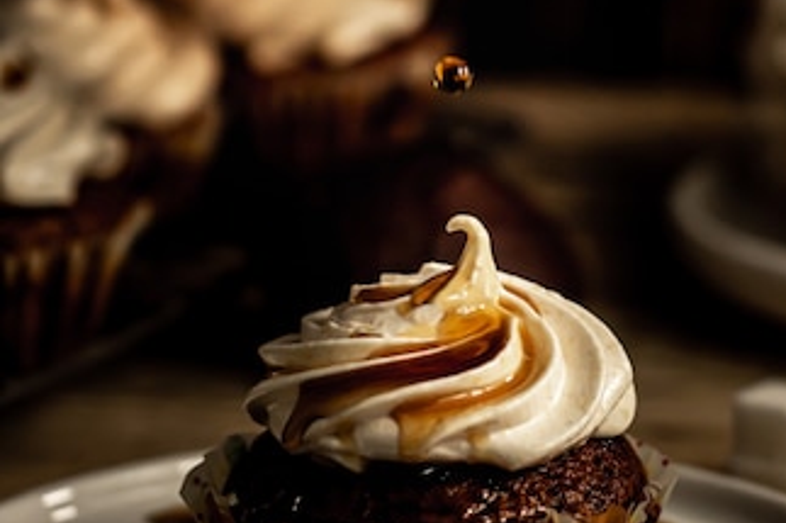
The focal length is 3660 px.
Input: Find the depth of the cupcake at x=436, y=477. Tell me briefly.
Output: 50.6 centimetres or so.
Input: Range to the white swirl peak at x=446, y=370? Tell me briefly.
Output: Close to 50.9 centimetres.
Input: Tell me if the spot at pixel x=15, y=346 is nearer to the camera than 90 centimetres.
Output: Yes.
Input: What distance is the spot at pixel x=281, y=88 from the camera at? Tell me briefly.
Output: Maybe 89.9 centimetres.
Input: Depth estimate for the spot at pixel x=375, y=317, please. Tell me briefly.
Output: Roughly 51.8 centimetres from the viewpoint.
